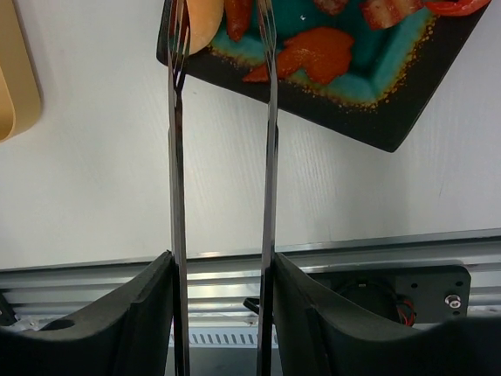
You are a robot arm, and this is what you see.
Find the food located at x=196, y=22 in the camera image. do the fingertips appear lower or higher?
lower
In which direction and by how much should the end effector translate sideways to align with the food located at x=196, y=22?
left 1.9cm
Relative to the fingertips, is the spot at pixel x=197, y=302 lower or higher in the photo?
lower
